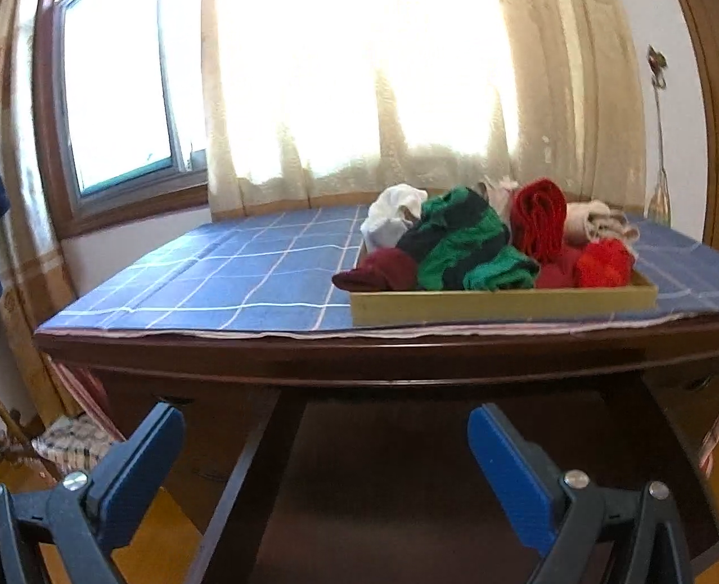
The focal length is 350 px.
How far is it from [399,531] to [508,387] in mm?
247

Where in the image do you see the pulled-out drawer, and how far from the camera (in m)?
[391, 531], 0.255 m

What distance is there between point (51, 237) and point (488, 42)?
5.057 feet

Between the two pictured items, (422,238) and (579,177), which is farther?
(579,177)

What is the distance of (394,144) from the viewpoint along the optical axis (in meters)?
0.737

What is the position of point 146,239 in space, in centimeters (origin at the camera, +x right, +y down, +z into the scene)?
(-67.1, -17.6, 93.6)

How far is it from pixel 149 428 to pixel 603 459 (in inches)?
16.65

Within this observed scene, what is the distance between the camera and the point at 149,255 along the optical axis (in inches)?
24.11

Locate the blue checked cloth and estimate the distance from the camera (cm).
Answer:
(234, 273), 44.8 cm

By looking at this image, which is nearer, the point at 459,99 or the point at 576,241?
the point at 576,241

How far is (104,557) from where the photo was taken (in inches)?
1.36

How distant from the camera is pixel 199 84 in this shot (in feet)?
2.236

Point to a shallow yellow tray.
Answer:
(503, 305)

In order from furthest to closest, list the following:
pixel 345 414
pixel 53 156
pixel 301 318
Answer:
pixel 53 156, pixel 345 414, pixel 301 318

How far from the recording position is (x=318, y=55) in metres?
0.645

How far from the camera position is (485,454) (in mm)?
98

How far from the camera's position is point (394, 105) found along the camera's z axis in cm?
69.1

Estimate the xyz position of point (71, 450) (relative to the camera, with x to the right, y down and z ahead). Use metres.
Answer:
(-0.885, 0.489, 0.704)

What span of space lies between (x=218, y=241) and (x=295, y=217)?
190 millimetres

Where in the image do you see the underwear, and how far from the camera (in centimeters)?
(470, 245), 30.0 centimeters

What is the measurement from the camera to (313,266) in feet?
1.436
